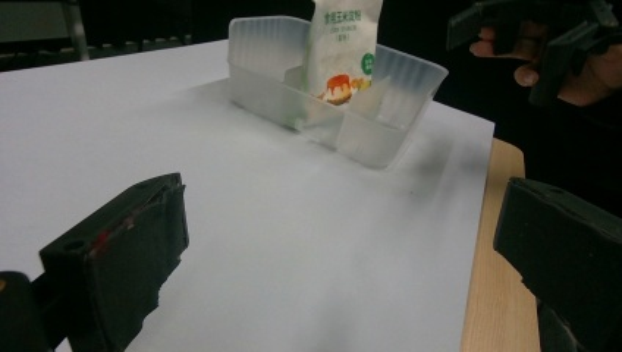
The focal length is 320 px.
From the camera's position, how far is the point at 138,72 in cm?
40.9

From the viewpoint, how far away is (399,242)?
0.834 ft

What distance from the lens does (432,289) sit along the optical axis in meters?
0.222

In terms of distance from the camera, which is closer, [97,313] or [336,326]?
[97,313]

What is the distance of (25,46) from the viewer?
5.104 feet

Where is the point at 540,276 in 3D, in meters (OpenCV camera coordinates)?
(0.049, 0.021, 0.067)

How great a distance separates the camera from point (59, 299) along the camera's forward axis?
0.190 feet

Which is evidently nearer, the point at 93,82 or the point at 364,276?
the point at 364,276

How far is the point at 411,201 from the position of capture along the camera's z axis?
0.302 meters

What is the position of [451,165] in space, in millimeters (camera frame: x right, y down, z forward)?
(166, -14, 378)

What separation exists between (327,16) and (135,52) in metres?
2.166

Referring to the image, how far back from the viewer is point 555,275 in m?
0.064

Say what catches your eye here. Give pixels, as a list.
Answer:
- clear plastic tray (410, 81)

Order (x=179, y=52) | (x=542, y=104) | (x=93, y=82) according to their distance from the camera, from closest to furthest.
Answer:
(x=542, y=104) → (x=93, y=82) → (x=179, y=52)

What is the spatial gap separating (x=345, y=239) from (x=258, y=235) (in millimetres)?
66

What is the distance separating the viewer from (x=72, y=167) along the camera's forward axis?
0.248 m

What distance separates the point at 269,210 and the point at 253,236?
31 mm

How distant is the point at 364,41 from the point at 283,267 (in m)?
0.269
